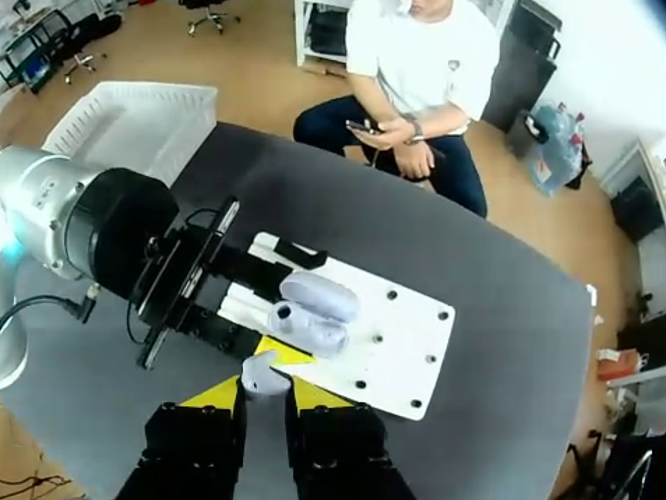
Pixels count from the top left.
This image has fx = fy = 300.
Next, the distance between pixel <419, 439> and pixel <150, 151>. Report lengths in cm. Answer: About 64.2cm
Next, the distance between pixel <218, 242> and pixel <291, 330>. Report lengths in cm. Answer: About 7.8cm
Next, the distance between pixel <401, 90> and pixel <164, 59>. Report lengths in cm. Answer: About 220.5cm
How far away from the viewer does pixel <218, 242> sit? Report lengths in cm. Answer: About 18.8cm
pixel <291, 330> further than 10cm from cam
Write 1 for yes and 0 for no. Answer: 1
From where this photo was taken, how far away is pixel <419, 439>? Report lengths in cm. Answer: About 31.8cm
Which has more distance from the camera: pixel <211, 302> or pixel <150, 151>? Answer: Pixel <150, 151>
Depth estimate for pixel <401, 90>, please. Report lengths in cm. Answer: About 82.3cm
